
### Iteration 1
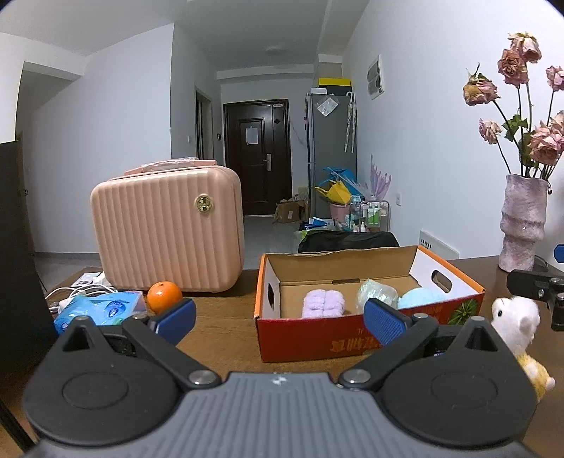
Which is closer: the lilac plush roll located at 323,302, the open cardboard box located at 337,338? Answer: open cardboard box

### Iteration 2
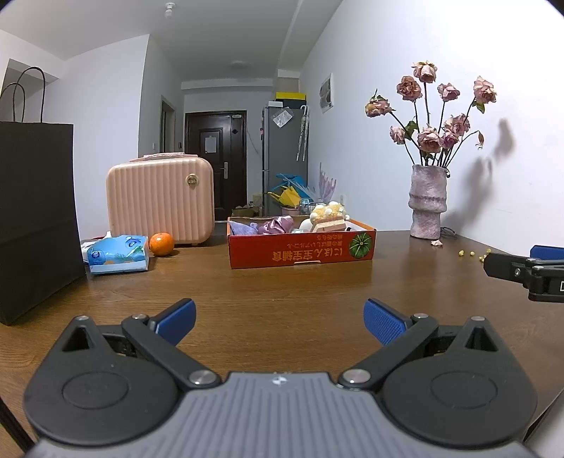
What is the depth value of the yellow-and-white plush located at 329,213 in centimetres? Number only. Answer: 63.9
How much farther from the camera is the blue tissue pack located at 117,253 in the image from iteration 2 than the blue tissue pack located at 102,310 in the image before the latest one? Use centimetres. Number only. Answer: 15.4
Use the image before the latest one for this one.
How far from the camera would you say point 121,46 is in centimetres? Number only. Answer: 204.5
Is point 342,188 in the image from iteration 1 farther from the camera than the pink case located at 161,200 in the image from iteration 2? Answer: Yes
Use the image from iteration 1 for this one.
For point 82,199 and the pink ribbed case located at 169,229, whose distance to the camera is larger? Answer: point 82,199
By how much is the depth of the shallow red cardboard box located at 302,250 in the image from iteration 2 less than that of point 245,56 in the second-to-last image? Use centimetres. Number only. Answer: 281.5
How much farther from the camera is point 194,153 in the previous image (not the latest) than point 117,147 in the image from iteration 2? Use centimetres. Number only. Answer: 72.3
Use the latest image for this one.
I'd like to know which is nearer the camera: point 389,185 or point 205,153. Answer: point 389,185
